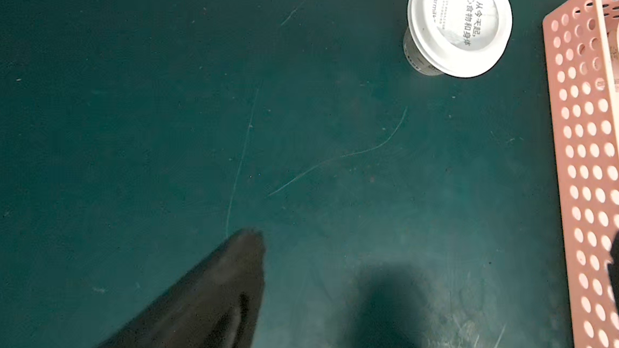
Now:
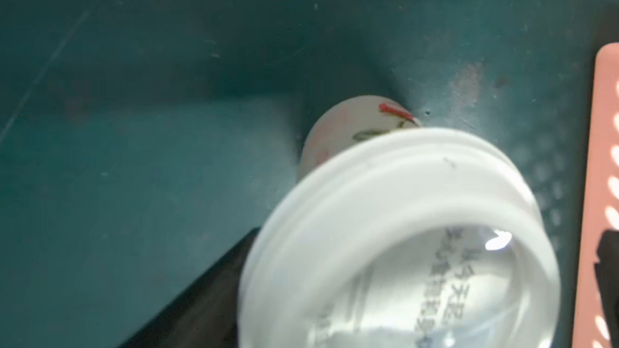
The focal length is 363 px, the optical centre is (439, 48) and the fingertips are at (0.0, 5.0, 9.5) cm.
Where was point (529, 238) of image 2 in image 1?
[499, 2]
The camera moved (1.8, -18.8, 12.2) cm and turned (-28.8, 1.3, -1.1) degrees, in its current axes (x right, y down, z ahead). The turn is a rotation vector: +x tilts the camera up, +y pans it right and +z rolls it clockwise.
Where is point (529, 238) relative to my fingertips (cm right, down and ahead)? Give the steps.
In image 1: (499, 2)
Lens distortion: small
With the camera's turn undone = (499, 2) rotated by (28.8, -1.3, 1.1) degrees = (506, -214)
Parallax in y = -214 − 238 = -452 px
Pixels from centre = -214 − 48 = -262 px
Depth = (focal length × move down − pixels from centre × move ahead) / parallax = (363 × (-18.8) − (-262) × 12.2) / (-452) = (-6824.4 − (-3196.4)) / (-452) = -3628 / (-452) = 8.0 cm
Right of the camera ≈ 2.0 cm
Down from the camera ≈ 3.9 cm
From the fingertips = (right, down, depth) − fingertips = (2.0, 3.9, 8.0) − (0.0, 5.0, 9.5) = (2.0, -1.1, -1.5) cm
If I closed now, would that point be between the fingertips? maybe
